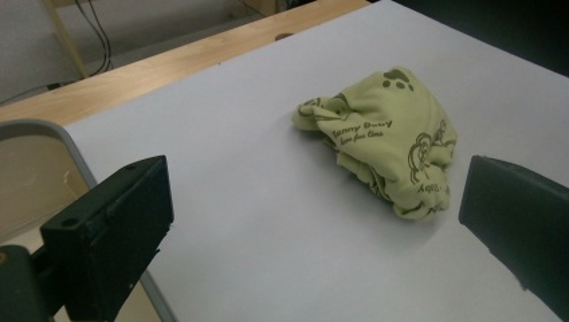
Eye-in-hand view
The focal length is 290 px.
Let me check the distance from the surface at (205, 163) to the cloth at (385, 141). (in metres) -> 0.173 metres
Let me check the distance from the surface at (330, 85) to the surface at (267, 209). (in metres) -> 0.205 metres
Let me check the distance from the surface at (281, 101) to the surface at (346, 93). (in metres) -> 0.108 metres
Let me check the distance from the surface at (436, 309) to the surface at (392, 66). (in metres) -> 0.327 metres
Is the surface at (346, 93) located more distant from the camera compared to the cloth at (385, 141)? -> yes
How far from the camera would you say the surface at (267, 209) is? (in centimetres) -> 26.5 centimetres
